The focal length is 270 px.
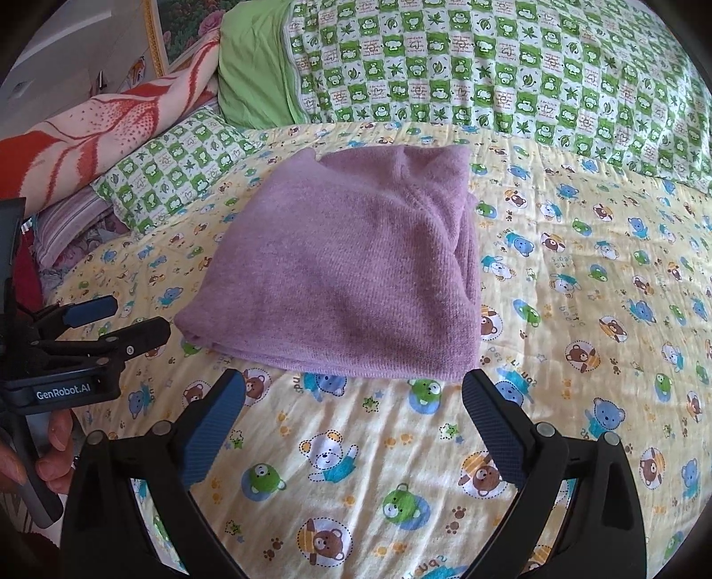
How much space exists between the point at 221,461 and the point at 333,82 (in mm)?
592

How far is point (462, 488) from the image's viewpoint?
117 millimetres

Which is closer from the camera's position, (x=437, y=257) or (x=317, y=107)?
(x=437, y=257)

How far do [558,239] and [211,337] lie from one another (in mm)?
353

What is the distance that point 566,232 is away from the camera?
243mm

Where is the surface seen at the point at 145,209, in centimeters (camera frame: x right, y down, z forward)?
(-40.9, -16.5, 40.5)

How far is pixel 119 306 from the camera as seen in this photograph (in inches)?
10.82

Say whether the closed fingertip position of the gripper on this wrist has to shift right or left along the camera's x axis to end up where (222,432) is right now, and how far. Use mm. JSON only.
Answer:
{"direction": "left", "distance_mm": 47}

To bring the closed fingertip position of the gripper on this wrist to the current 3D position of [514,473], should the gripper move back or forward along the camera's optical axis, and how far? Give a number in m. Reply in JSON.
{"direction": "back", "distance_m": 0.071}

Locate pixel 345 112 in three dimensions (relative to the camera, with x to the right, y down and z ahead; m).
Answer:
(-0.017, -0.372, 0.474)

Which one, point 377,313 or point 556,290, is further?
point 556,290

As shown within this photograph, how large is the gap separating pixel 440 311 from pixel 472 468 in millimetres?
96

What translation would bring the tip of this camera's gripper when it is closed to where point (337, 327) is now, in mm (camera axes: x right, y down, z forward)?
(-11, -17, 29)

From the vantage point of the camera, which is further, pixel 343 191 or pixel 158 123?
pixel 158 123

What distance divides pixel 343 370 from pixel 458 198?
15.4cm

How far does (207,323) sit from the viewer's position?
17.6cm

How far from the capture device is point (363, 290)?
0.16 metres

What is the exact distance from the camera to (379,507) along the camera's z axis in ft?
0.38

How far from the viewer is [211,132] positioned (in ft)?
1.53

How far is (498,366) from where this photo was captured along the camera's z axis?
0.17 m

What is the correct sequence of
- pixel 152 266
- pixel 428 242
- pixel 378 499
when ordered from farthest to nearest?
pixel 152 266 → pixel 428 242 → pixel 378 499

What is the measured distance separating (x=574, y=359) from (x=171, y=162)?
0.68 m

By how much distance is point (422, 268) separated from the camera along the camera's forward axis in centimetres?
15.9

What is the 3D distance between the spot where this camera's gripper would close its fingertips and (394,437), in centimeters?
5.6

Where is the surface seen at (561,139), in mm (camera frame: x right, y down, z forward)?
(364, -270, 316)

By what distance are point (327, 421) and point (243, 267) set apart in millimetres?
127

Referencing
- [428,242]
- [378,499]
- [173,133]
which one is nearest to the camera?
[378,499]
